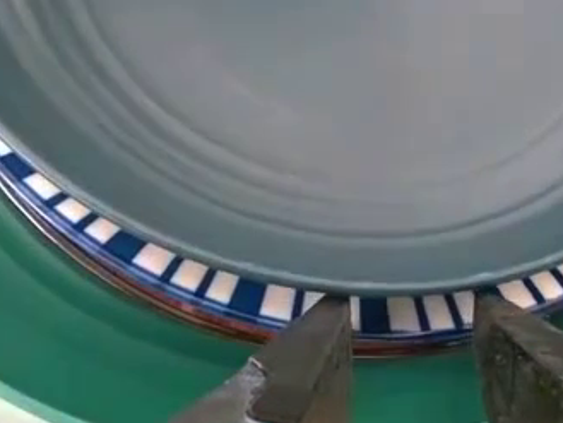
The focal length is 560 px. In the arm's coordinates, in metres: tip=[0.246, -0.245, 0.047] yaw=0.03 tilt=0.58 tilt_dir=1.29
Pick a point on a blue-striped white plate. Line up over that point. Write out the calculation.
Blue-striped white plate: pixel (394, 312)
Spot straight below the gripper: (409, 315)
Gap right in the picture ≈ -0.003 m
Gap up in the picture ≈ 0.001 m
Picture right, in the arm's axes = (cos(yaw), sin(yaw)) = (cos(0.03), sin(0.03)) = (1.000, 0.030)
Picture up, in the arm's axes = (-sin(yaw), cos(yaw)) = (-0.030, 1.000)
Move = gap right × picture right + gap up × picture up = -0.003 × (1.000, 0.030) + 0.001 × (-0.030, 1.000) = (-0.003, 0.001) m
New position = tip + move = (0.246, -0.245) + (-0.003, 0.001) = (0.243, -0.244) m
Length of the move = √((-0.003)² + 0.001²) = 0.003 m
Lined up before the move (within 0.02 m)? 0.003 < 0.02, so yes
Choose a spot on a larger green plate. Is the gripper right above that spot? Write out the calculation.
Larger green plate: pixel (16, 315)
Spot straight below the gripper: (409, 315)
Gap right in the picture ≈ -0.082 m
Gap up in the picture ≈ 0.000 m
Picture right, in the arm's axes = (cos(yaw), sin(yaw)) = (cos(0.03), sin(0.03)) = (1.000, 0.030)
Picture up, in the arm's axes = (-sin(yaw), cos(yaw)) = (-0.030, 1.000)
Move = gap right × picture right + gap up × picture up = -0.082 × (1.000, 0.030) + 0.000 × (-0.030, 1.000) = (-0.082, -0.002) m
New position = tip + move = (0.246, -0.245) + (-0.082, -0.002) = (0.164, -0.247) m
Length of the move = √((-0.082)² + (-0.002)²) = 0.082 m
Lined up (within 0.02 m)? 0.082 ≥ 0.02, so no
